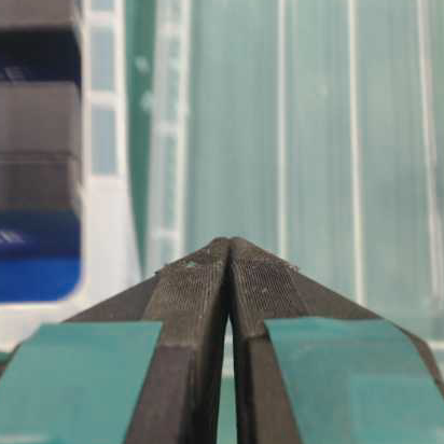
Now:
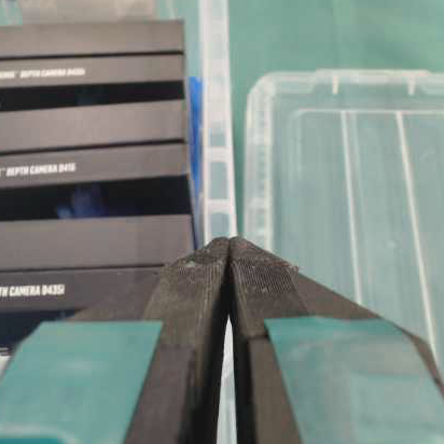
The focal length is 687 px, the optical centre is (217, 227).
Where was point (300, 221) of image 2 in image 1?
[221, 56]
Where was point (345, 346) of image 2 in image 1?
on the gripper
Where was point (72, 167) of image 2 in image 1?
out of view
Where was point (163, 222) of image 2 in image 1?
[42, 93]
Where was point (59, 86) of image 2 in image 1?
out of view
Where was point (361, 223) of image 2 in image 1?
[292, 61]
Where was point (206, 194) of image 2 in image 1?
[89, 80]
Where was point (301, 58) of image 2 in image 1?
out of view
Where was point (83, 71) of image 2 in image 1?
out of view
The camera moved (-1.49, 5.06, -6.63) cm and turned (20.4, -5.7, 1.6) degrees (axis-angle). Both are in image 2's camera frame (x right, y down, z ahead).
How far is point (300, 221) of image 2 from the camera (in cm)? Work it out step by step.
Match in image 1: (221, 56)
Lens distortion: small
Corrected for the turn = (221, 56) rotated by (-20.4, 5.7, -1.6) degrees = (288, 303)
Parallax in y = 303 - 221 = 82 px
Pixels from centre = 303 - 227 = 76 px
Depth = (focal length * move down - pixels from centre * move ahead) / parallax = (687 * 5.06 - 76 * (-6.63)) / 82 = (3476.22 - (-503.88)) / 82 = 3980.1 / 82 = 48.5 cm
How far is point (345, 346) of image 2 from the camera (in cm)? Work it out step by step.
Match in image 1: it moves with the camera, so can't triangulate
Depth ≈ 8.5 cm
